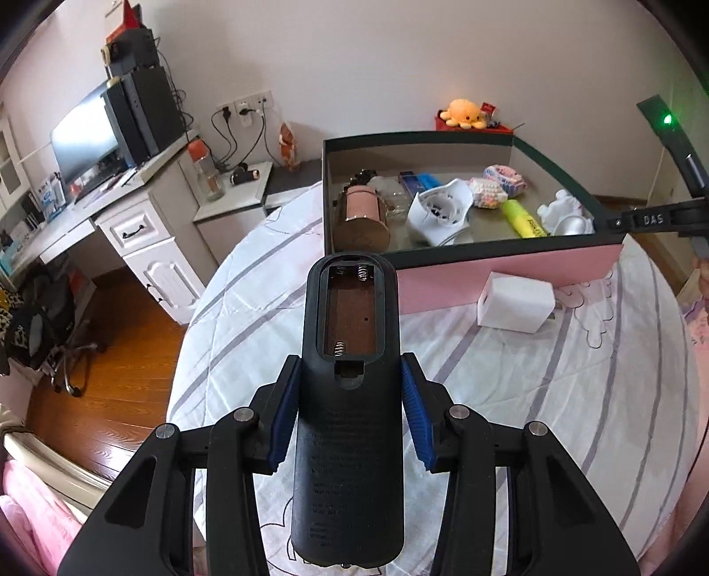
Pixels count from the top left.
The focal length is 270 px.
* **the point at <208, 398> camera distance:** 16.3 centimeters.
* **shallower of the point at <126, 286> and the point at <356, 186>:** The point at <356, 186>.
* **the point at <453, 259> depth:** 15.9 centimeters.
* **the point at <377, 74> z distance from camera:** 89.2 centimeters.
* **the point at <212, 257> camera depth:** 105.8 centimeters.
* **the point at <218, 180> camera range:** 94.7 centimeters.
